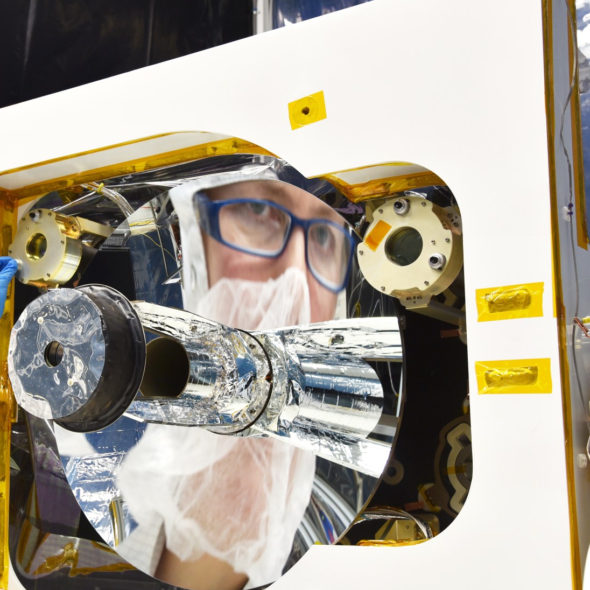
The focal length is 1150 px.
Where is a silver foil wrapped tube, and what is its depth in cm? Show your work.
Pixel: (225, 376)
Edge pixels: (10, 346), (380, 396)
Apparent span = √((380 − 10)² + (396 − 346)²) = 373 px
Physical span ≈ 64.1 cm
Depth = focal length × physical span / apparent span = 1150 × 64.1 / 373 = 197.6 cm
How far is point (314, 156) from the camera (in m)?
1.883
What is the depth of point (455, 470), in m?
2.008
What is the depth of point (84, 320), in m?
1.728
